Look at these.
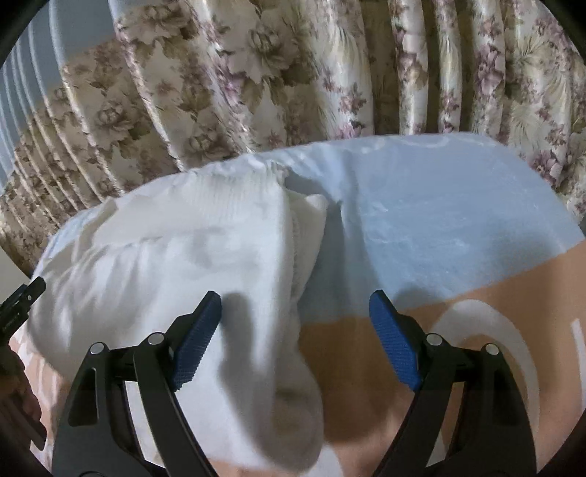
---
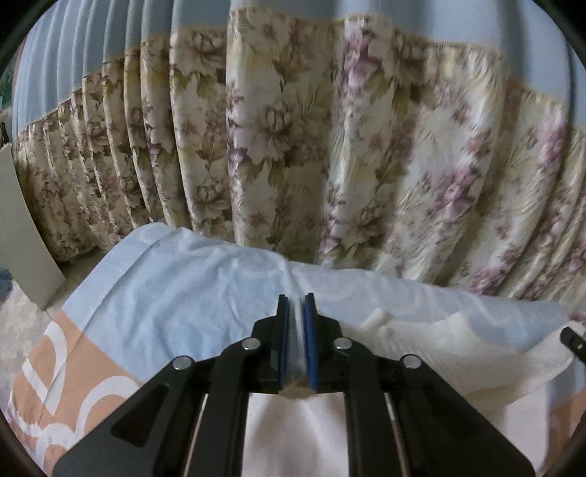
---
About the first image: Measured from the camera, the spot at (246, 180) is 8.9 inches away.
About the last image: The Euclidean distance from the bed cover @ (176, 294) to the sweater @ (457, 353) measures 13.8 inches.
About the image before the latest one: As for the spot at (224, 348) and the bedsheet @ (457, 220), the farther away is the bedsheet @ (457, 220).
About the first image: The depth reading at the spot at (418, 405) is 1.6 inches.
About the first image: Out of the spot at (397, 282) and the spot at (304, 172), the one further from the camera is the spot at (304, 172).
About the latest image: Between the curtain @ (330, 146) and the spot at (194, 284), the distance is 14.2 inches.
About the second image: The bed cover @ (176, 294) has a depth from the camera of 10.0 inches.
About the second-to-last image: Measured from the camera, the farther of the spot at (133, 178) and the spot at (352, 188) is the spot at (133, 178).
